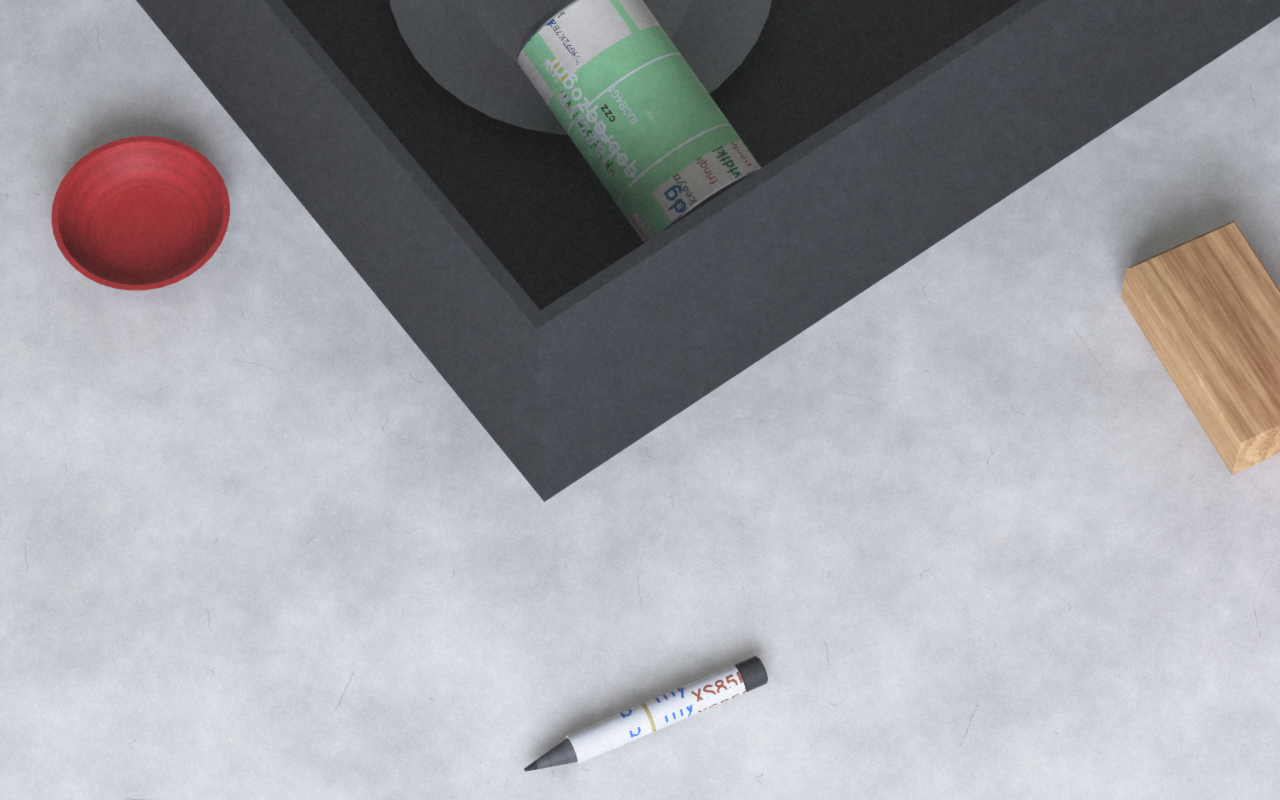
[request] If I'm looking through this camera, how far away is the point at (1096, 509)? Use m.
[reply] 1.99
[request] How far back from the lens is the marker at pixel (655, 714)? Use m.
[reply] 1.92
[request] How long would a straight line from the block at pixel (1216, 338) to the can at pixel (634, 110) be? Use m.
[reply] 0.29
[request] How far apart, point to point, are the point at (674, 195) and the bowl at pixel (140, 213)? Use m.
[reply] 0.27
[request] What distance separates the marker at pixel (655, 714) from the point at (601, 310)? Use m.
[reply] 0.19
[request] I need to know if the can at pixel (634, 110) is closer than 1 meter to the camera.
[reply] No
